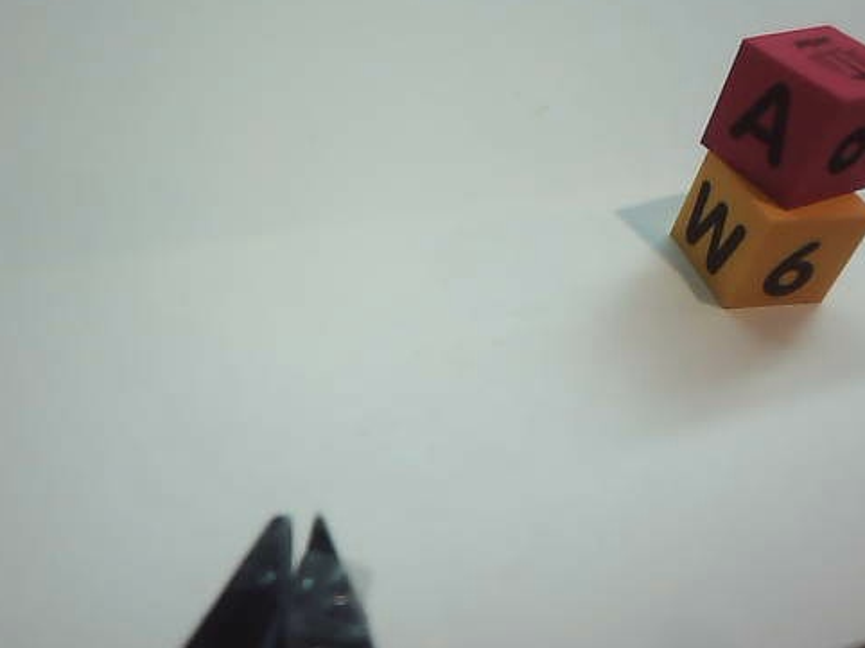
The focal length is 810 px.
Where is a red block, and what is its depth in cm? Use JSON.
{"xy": [815, 108], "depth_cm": 30.2}
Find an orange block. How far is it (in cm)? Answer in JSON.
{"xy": [760, 252], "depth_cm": 32.8}
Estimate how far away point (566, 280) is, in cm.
35.2
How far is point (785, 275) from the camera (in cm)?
34.3
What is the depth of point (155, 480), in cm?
26.1
